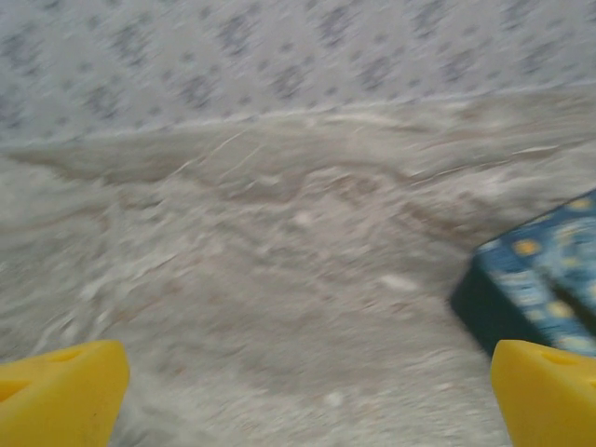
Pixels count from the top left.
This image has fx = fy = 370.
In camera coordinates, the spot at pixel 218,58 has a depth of 43.2 centimeters.
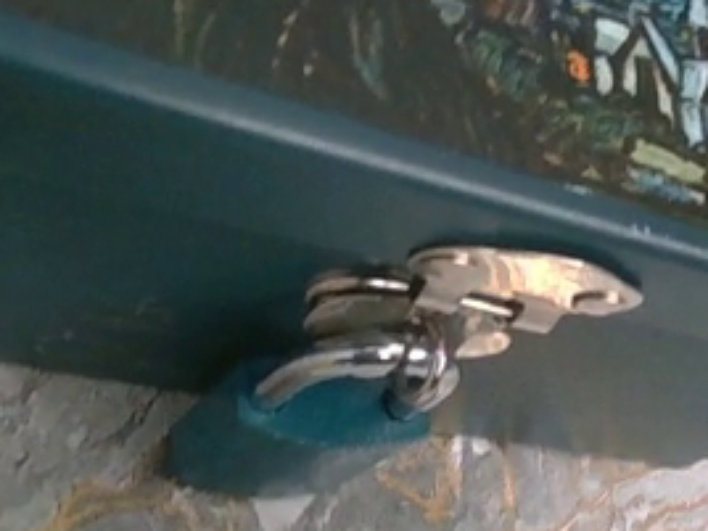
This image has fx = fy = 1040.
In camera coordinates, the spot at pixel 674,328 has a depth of 10.5 centimeters.
